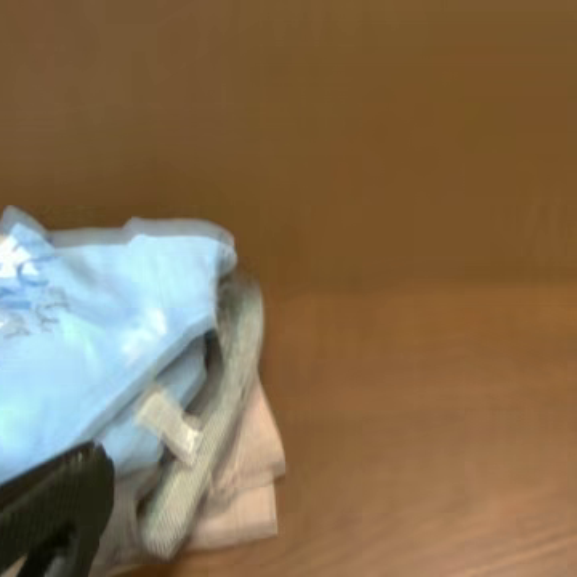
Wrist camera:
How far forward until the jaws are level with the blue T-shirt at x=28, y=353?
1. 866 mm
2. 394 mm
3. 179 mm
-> 3. 179 mm
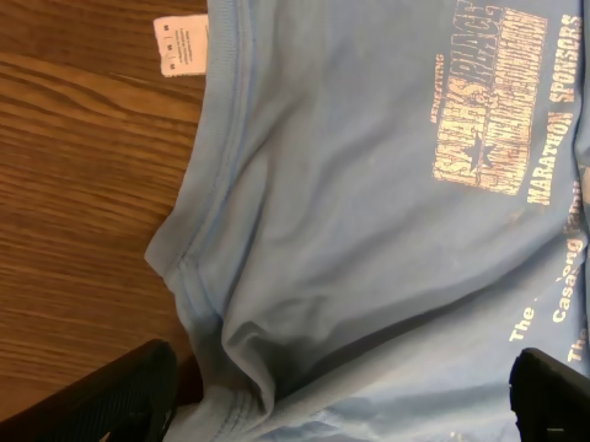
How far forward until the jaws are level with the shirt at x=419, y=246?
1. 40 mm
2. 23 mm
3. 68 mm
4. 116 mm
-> 4. 116 mm
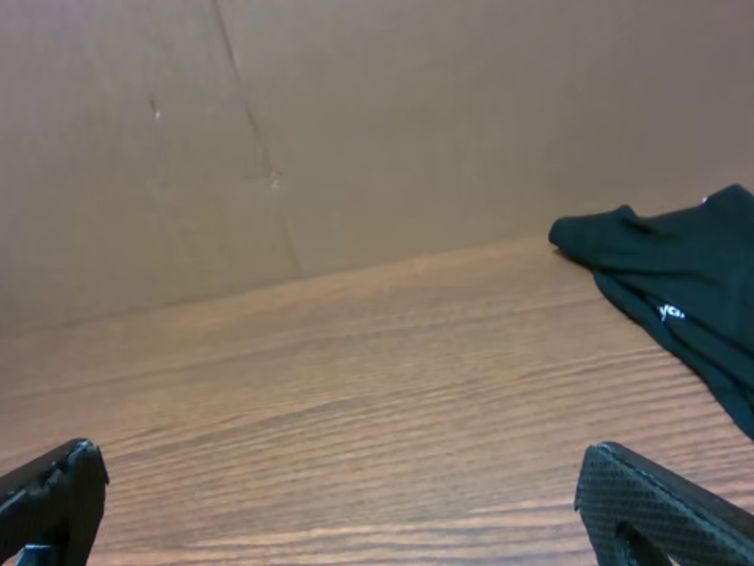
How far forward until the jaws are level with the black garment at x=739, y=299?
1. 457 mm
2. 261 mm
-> 2. 261 mm
